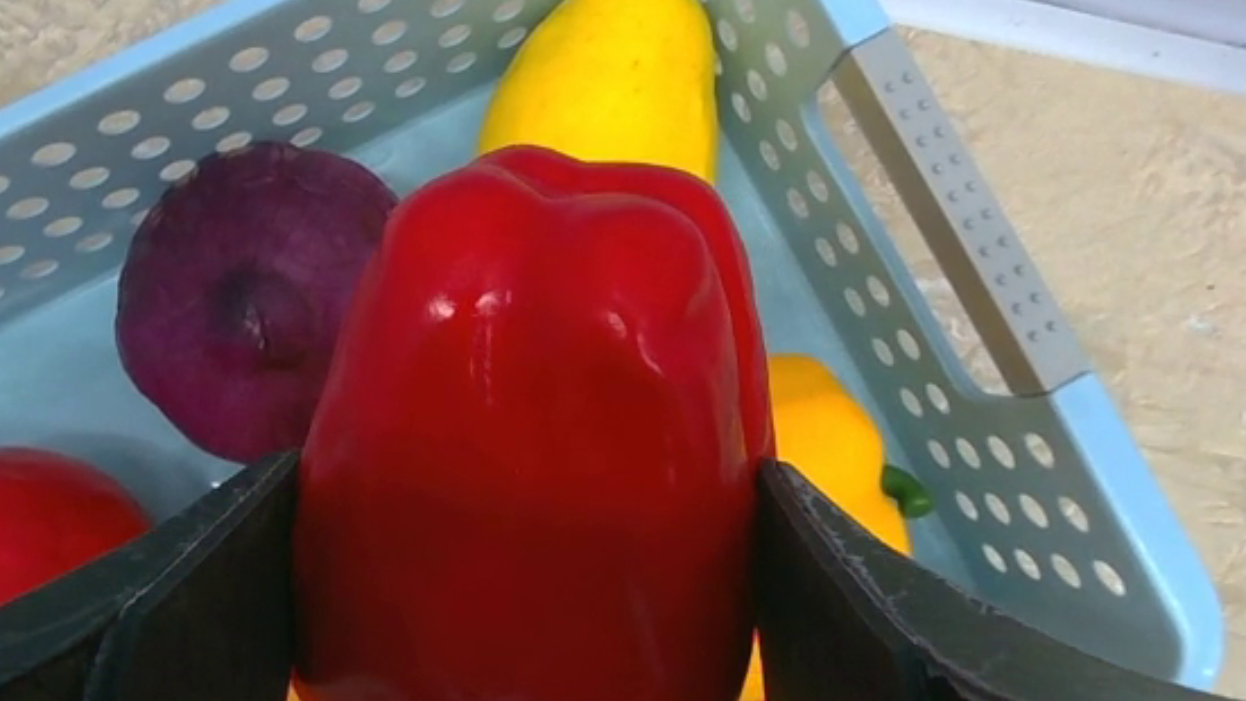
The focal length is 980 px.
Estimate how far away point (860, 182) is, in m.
0.251
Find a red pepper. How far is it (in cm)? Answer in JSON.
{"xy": [528, 426], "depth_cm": 10.6}
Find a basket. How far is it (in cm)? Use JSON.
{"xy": [968, 222], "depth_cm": 19.4}
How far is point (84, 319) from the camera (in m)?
0.264
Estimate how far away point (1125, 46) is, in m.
0.291
